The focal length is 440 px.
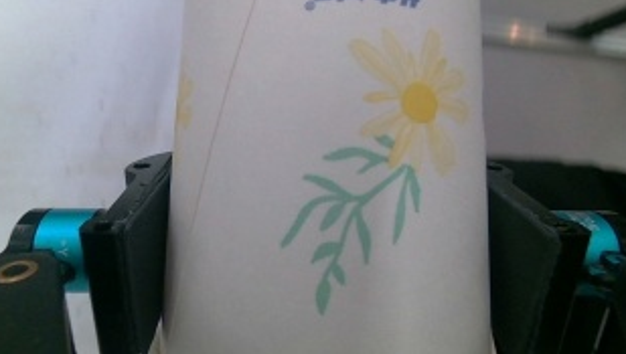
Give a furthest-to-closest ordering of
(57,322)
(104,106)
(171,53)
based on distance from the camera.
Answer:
(171,53)
(104,106)
(57,322)

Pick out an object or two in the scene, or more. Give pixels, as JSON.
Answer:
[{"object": "cup", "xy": [331, 187]}]

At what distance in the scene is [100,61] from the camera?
26.1 centimetres

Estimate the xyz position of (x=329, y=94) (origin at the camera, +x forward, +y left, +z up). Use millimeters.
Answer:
(63, -2, 12)

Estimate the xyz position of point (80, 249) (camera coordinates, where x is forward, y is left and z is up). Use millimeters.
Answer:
(67, 37, -12)

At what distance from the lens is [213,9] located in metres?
0.069

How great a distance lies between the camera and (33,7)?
27.7 cm

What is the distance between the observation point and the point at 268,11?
0.065 m

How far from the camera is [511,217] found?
0.249 ft

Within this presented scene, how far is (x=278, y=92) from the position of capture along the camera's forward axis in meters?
0.063

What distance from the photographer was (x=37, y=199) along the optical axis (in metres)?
0.213

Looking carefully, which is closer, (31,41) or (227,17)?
(227,17)

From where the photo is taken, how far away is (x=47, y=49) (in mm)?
261

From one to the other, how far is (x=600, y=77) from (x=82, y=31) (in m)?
1.149

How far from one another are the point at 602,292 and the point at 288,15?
0.064 meters

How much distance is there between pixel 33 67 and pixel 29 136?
5.2 cm

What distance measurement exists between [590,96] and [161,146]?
109.4 cm
